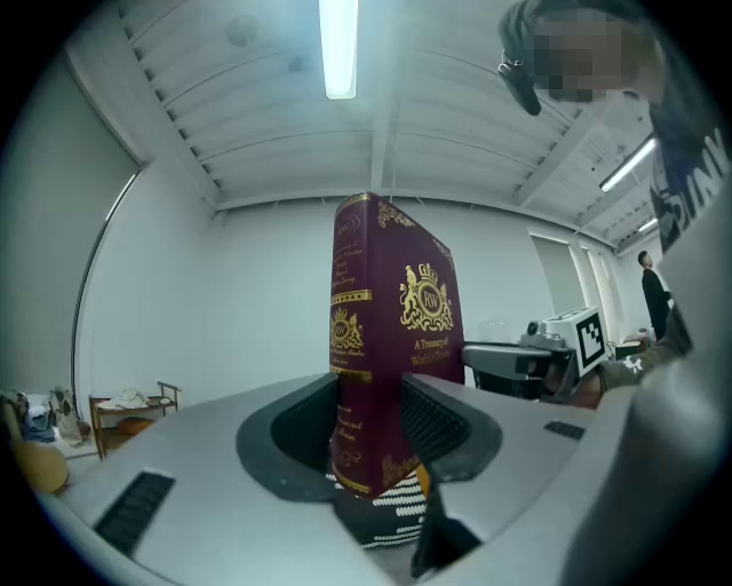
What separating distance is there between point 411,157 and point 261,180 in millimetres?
1569

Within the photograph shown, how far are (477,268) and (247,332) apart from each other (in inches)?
89.66

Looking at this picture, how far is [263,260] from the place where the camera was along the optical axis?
4.935 ft

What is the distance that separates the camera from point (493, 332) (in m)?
1.38

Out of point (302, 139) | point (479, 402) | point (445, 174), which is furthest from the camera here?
point (445, 174)

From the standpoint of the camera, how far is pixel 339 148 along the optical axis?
129.2 cm

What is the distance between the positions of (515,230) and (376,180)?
6.296 feet

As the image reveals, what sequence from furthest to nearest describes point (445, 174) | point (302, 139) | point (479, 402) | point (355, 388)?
point (445, 174) → point (302, 139) → point (355, 388) → point (479, 402)

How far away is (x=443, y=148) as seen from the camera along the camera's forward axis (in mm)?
1269

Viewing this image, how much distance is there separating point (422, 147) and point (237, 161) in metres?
1.79

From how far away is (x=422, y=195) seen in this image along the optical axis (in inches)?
64.86

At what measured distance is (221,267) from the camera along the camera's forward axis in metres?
1.45

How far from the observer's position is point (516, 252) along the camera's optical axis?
1.71 meters

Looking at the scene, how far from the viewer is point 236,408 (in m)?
0.06

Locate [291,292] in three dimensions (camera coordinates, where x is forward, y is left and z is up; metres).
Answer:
(1.432, 0.672, -0.001)

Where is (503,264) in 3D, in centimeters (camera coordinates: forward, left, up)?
(164.2, -152.7, 30.9)

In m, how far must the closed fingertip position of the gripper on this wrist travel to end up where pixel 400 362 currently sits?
0.02

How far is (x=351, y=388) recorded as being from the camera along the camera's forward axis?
0.336ft

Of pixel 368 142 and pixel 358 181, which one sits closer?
pixel 368 142

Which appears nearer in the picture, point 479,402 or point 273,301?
point 479,402

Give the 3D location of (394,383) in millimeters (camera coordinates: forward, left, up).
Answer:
(107, -17, -61)

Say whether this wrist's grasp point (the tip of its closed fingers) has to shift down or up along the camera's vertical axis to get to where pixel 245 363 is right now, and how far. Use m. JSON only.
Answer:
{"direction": "down", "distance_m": 0.554}

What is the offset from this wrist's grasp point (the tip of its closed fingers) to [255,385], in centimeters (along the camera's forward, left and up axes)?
(108.2, 94.7, -72.3)

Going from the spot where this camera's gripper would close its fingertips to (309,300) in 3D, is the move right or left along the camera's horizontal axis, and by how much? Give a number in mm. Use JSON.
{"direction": "left", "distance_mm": 507}

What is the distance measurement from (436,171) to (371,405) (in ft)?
6.84

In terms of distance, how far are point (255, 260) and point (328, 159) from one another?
120.6cm

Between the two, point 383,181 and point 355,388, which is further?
point 383,181
